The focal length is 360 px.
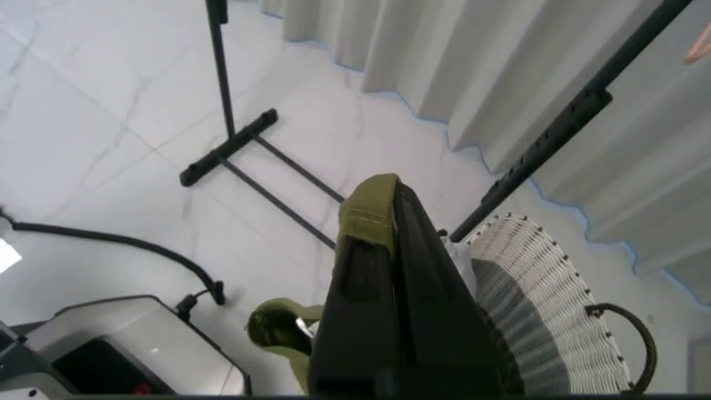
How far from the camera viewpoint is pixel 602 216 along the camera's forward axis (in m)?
1.221

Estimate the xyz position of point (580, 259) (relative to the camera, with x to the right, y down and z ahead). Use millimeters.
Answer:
(787, 208, 1225)

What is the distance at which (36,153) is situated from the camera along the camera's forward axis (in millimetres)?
1044

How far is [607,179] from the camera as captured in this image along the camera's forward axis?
1.149 meters

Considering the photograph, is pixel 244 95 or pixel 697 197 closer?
pixel 697 197

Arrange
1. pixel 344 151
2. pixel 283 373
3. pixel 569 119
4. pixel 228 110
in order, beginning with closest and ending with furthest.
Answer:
1. pixel 569 119
2. pixel 283 373
3. pixel 228 110
4. pixel 344 151

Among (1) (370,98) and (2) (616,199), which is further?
(1) (370,98)

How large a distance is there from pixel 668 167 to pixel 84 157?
170.6cm

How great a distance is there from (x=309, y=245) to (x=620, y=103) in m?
0.964

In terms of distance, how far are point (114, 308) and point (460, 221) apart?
0.984 metres

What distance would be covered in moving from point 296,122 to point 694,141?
1.177 meters

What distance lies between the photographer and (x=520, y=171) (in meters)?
0.596

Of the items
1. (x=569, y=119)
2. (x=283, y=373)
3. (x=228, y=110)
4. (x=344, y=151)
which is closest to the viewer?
(x=569, y=119)

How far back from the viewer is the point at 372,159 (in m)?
1.280

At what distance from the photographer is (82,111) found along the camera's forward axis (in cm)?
115.2

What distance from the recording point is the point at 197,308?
91.9 centimetres

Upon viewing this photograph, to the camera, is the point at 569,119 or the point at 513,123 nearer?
the point at 569,119

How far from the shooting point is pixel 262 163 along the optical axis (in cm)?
118.5

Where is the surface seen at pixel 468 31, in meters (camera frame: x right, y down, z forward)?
(0.357, -0.519, 1.102)

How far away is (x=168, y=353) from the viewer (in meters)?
0.650

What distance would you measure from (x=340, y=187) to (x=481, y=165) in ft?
1.847

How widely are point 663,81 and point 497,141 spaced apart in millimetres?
476

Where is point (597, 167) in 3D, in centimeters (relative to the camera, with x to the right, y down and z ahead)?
(77.5, -10.2, 112.4)
